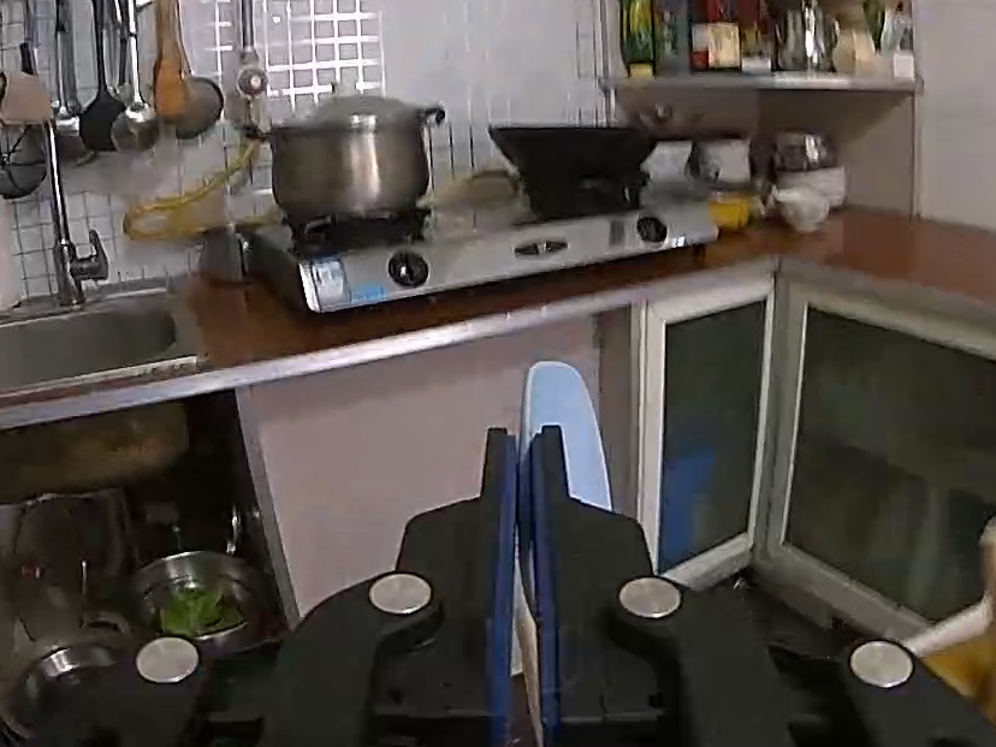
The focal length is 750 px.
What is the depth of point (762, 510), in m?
1.362
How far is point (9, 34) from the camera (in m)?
1.044
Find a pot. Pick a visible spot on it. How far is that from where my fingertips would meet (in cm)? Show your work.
Where the fingertips would meet: pixel (519, 462), depth ≈ 13.1 cm
Pot: pixel (357, 155), depth ≈ 105.0 cm
Ahead = object depth − fingertip depth = 105.0 − 13.1 = 91.9 cm
Right of the fingertips ≈ -23.6 cm
Down from the fingertips ≈ -19.8 cm
Distance = √(ahead² + right² + down²) = √(91.9² + (-23.6)² + (-19.8)²) = 96.9 cm
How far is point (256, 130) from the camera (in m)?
1.204
